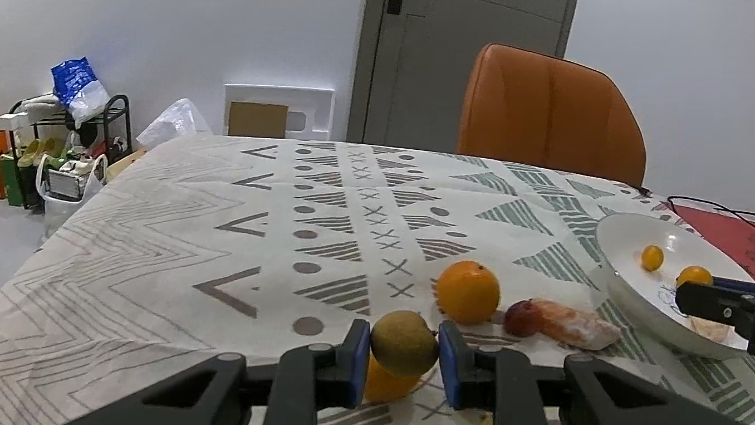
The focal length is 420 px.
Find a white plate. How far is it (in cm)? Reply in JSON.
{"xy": [653, 308], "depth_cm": 24.8}
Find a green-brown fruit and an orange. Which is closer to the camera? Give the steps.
Green-brown fruit: pixel (402, 343), depth ≈ 13.6 cm
Orange: pixel (467, 288), depth ≈ 25.6 cm
Compare the depths: 13.6 < 25.6
Closer to the camera: green-brown fruit
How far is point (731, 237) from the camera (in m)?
0.529
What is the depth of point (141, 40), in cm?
134.4
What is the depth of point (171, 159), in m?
0.404
